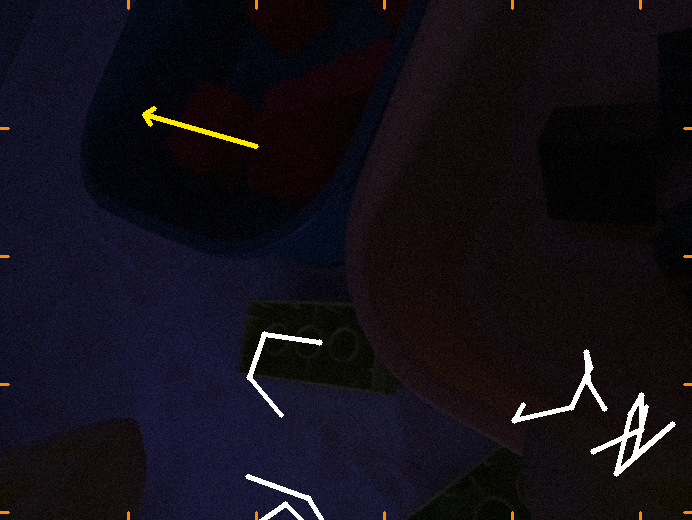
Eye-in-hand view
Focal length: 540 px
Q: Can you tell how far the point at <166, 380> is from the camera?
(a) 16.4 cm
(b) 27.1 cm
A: (b) 27.1 cm
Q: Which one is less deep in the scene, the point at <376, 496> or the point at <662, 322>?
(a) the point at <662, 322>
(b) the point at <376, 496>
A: (a) the point at <662, 322>
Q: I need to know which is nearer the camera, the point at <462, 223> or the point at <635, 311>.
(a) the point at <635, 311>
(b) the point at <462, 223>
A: (a) the point at <635, 311>
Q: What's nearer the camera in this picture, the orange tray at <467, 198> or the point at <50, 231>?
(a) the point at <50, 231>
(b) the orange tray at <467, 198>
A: (b) the orange tray at <467, 198>
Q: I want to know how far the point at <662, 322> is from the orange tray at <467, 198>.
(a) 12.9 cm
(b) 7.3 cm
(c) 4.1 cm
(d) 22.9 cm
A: (b) 7.3 cm
